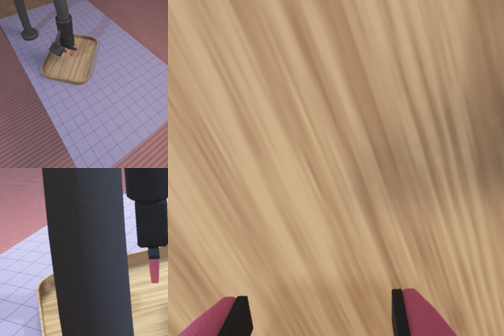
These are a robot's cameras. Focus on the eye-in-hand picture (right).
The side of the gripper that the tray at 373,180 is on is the right.
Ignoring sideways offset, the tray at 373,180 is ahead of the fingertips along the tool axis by 3.9 cm.
